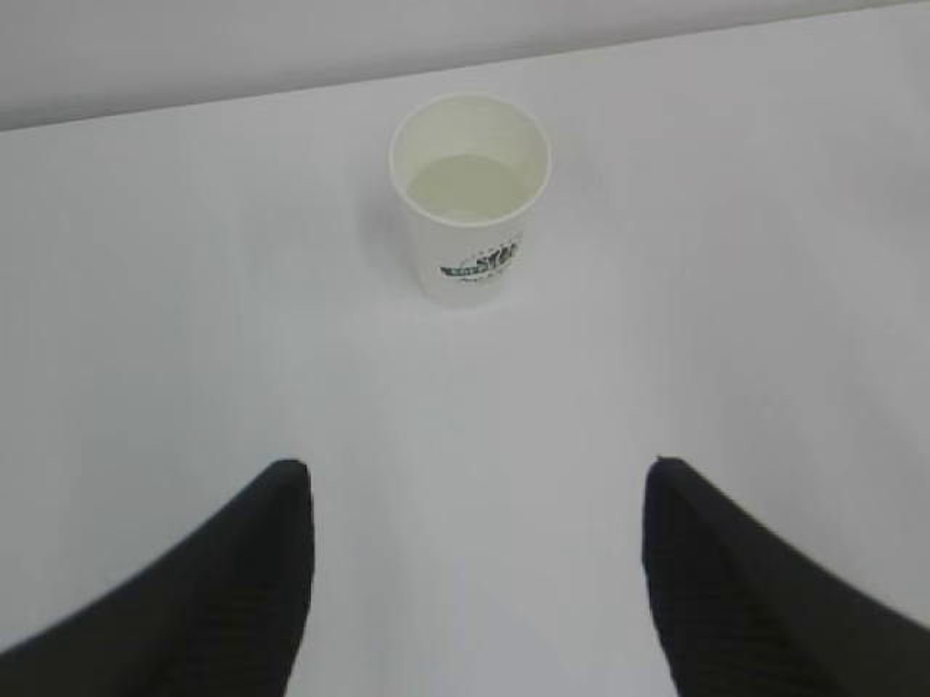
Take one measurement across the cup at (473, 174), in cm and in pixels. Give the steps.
True size ≈ 10.7 cm
Edges: (451, 94), (502, 279)
Apparent size = √((502 - 451)² + (279 - 94)²) = 192 px
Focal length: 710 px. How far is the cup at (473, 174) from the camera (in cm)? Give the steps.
Depth = focal length × true size / apparent size = 710 × 10.7 / 192 = 39.6 cm
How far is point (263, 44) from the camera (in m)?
0.52
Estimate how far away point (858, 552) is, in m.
0.40
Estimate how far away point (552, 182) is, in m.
0.51
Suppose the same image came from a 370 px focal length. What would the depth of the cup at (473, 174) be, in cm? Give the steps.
Depth = focal length × true size / apparent size = 370 × 10.7 / 192 = 20.6 cm
